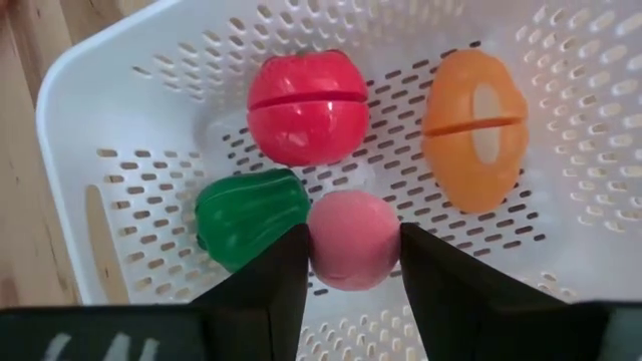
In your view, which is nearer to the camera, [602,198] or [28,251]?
[602,198]

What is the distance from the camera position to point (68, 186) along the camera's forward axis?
11.5 cm

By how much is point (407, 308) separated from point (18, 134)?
28.3 centimetres

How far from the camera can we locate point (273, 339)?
62 mm

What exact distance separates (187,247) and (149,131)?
0.189 feet

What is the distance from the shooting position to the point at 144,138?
0.490 ft

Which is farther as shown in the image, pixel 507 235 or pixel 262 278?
pixel 507 235

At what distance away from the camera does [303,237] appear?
9.4 cm

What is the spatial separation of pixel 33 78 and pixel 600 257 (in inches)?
13.89

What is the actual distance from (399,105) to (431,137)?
32mm

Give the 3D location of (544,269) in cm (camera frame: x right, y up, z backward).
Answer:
(10.6, -4.3, -15.7)

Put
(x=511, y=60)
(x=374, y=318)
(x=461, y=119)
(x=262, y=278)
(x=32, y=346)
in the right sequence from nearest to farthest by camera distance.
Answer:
1. (x=32, y=346)
2. (x=262, y=278)
3. (x=461, y=119)
4. (x=511, y=60)
5. (x=374, y=318)

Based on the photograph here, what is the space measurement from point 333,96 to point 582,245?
13.5cm

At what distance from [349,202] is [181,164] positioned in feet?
0.355

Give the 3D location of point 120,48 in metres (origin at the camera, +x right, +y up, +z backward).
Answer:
(-0.073, 0.047, -0.113)

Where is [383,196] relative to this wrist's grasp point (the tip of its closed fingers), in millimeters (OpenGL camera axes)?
(19, 11, -62)

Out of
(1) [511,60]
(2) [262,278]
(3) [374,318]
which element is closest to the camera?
(2) [262,278]

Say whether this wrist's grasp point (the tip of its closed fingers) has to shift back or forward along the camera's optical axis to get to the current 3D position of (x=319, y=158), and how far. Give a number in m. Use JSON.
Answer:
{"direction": "forward", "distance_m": 0.030}

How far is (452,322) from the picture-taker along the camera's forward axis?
0.229ft

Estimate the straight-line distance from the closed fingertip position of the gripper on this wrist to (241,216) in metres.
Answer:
0.061

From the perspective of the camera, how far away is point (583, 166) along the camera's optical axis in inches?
5.41

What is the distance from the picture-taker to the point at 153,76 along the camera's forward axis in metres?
0.133

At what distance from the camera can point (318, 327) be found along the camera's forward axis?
7.25 inches

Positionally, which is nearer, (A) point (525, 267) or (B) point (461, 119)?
(B) point (461, 119)

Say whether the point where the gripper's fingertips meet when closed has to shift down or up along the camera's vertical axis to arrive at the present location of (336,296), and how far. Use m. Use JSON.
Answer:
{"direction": "down", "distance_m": 0.045}

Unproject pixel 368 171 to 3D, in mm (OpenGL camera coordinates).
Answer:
(22, 5, -173)

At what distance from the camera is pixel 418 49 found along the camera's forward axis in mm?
163
